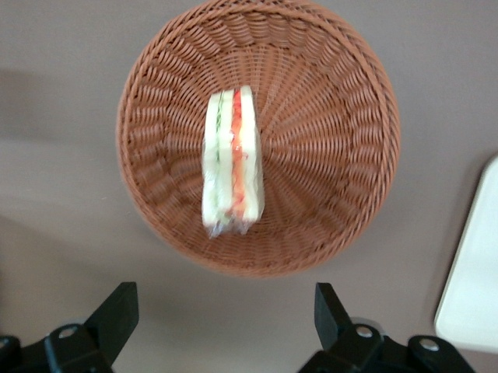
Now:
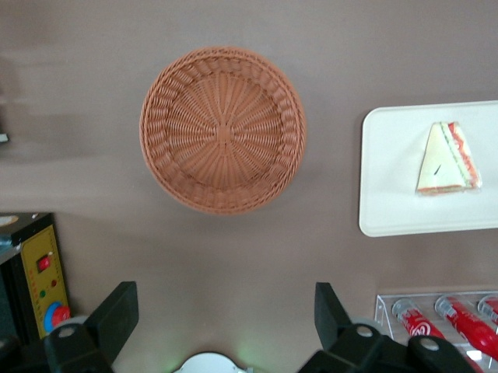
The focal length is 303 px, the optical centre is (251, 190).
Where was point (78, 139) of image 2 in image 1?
[33, 113]
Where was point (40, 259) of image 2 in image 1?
out of view
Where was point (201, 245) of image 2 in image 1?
[189, 300]
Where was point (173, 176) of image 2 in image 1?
[162, 197]
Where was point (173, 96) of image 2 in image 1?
[185, 72]
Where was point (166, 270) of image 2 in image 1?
hidden
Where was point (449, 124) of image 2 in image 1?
out of view
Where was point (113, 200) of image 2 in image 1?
[73, 213]
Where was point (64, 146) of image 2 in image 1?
[10, 119]
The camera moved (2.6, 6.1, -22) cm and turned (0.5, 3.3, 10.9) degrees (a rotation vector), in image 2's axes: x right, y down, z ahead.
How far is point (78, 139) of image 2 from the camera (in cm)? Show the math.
Match in image 1: (33, 113)
Lens distortion: small
Corrected for the turn = (33, 113) rotated by (-0.5, -3.3, -10.9) degrees = (-5, 158)
Parallax in x = -5 - 78 = -83 px
Pixels from centre = -5 - 251 = -256 px
Depth = (focal length × move right - pixels from centre × move ahead) / parallax = (303 × 2.6 - (-256) × (-22)) / (-83) = (787.8 - 5632) / (-83) = -4844.2 / (-83) = 58.4 cm
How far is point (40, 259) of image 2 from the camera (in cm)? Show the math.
Match in image 1: out of view, so can't triangulate
Depth ≈ 56.6 cm
